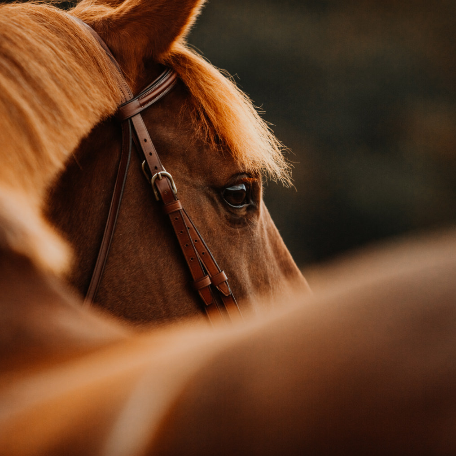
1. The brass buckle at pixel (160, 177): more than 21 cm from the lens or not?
Yes.
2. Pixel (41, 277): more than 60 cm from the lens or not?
No.
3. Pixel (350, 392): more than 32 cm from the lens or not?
No.
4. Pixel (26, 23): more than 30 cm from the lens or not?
Yes.
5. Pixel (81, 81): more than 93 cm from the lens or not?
No.
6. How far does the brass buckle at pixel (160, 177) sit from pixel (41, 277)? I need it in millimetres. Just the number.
228
